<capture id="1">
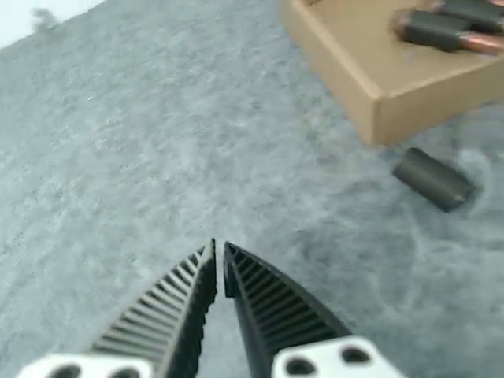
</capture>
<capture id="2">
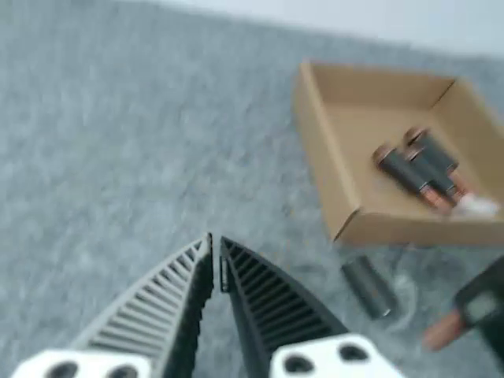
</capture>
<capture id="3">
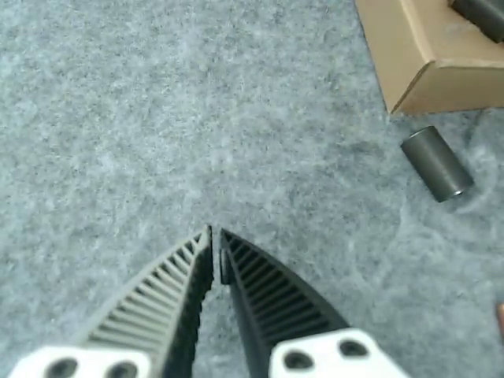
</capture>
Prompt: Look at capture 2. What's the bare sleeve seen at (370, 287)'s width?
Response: Probably around 1.9 cm.

